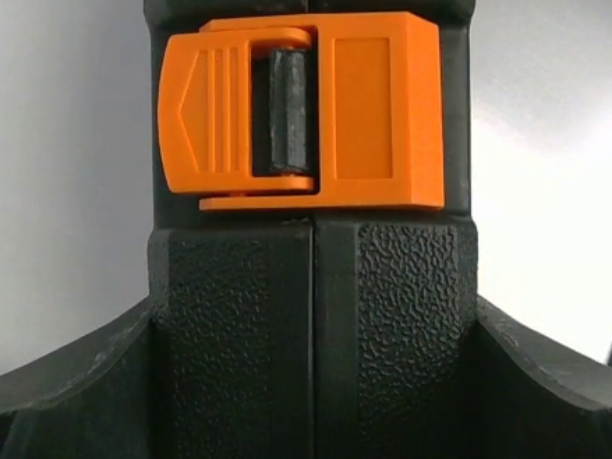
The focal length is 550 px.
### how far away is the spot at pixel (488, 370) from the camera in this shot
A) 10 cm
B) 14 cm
A

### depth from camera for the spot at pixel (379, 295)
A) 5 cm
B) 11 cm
B

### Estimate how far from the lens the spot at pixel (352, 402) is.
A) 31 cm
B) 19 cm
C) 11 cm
C

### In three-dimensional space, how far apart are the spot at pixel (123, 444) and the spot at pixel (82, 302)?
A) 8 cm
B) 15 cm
B

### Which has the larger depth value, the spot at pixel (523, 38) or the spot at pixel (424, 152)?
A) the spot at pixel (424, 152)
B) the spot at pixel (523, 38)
B

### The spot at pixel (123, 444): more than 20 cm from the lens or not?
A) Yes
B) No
B

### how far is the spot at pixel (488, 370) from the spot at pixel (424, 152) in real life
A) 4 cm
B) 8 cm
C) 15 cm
A

